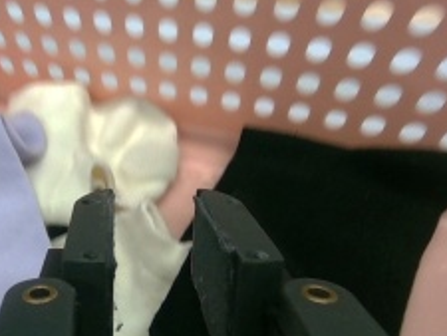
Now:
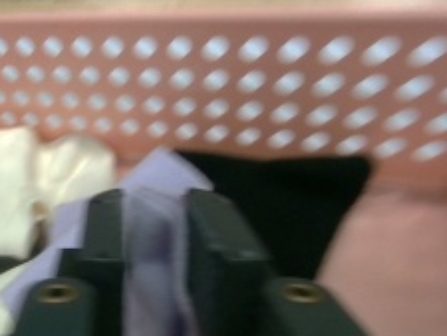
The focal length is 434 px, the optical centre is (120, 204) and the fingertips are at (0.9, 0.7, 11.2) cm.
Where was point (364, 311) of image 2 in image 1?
out of view
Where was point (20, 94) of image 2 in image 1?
[77, 45]
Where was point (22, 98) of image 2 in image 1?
[78, 50]
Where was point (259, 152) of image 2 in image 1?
[345, 137]
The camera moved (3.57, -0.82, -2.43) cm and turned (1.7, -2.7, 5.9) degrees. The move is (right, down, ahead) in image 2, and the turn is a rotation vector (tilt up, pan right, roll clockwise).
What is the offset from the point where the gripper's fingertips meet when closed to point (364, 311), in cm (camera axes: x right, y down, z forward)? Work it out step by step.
Same point in image 1: out of view, so can't triangulate
Depth by eye ≈ 16.9 cm
Right of the camera = (x - centre x) · depth / focal length = (364 - 120) · 16.9 / 434 = 9.5 cm
Down from the camera = (y - centre y) · depth / focal length = (311 - 204) · 16.9 / 434 = 4.2 cm
Offset = (right, down, depth) - fingertips = (9.5, 4.2, 16.9) - (0.9, 0.7, 11.2) = (8.6, 3.5, 5.7) cm
Between the fingers? no
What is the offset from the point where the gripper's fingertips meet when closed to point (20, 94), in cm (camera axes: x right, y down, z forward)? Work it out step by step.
Same point in image 1: (77, 45)
Lens distortion: small
Corrected for the turn = (77, 45) rotated by (-1.7, 2.7, -5.9) degrees = (83, 64)
Parallax in x = 83 - 20 = 63 px
Pixels from centre = 83 - 120 = -37 px
Depth = (focal length · move right - pixels from centre · move ahead) / parallax = (434 · 3.57 - (-37) · (-2.43)) / 63 = (1549.38 - 89.91) / 63 = 1459.47 / 63 = 23.2 cm
Right of the camera = (x - centre x) · depth / focal length = (20 - 120) · 23.2 / 434 = -5.3 cm
Down from the camera = (y - centre y) · depth / focal length = (94 - 204) · 23.2 / 434 = -5.9 cm
Offset = (right, down, depth) - fingertips = (-5.3, -5.9, 23.2) - (0.9, 0.7, 11.2) = (-6.2, -6.6, 12.0) cm
Between the fingers? no
